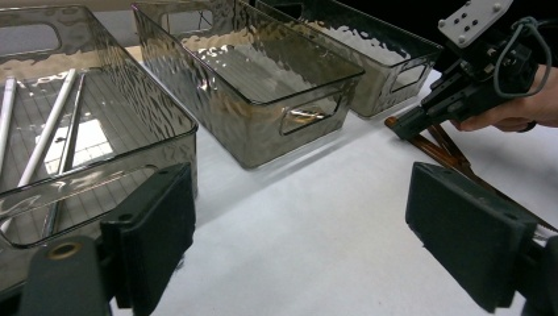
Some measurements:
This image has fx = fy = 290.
> How far does the camera sit from pixel (148, 250) in centimeters? A rough figure will do.
~7 cm.
> What's the 3D distance pixel (148, 250) to pixel (227, 133) in centimeters? A rough figure will do.
~22 cm.
> dist pixel (100, 124) to pixel (167, 208) in centimeters? A rough figure will do.
~27 cm.
> Could you estimate how far pixel (533, 157) is from the camera in centimeters? A rough figure will do.
~38 cm.
